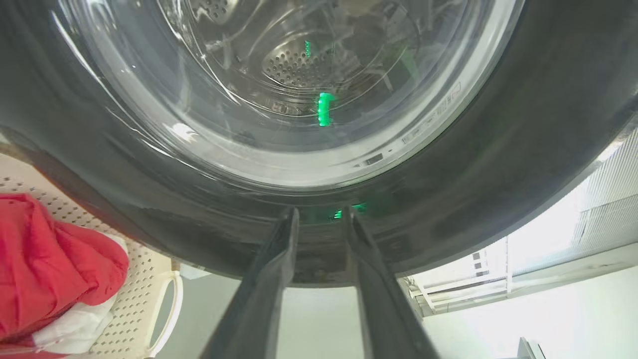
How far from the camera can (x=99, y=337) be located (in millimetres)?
318

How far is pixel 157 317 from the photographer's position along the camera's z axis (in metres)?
0.347

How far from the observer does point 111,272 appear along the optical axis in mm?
336

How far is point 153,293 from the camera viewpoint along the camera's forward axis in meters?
0.365

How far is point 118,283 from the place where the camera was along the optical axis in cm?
34.5
